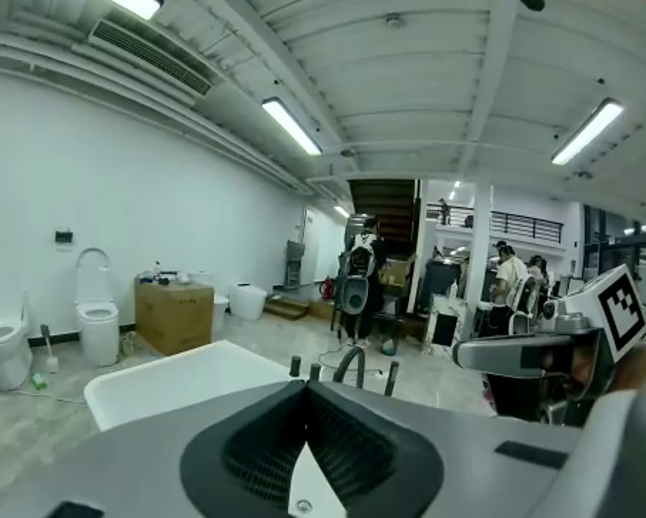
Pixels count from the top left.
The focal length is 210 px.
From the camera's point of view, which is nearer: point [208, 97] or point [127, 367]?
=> point [127, 367]
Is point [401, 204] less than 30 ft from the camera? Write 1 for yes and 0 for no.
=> 1
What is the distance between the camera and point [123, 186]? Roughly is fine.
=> 6 ft
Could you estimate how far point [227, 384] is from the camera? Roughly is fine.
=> 3 ft
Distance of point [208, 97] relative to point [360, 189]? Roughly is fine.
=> 10 ft
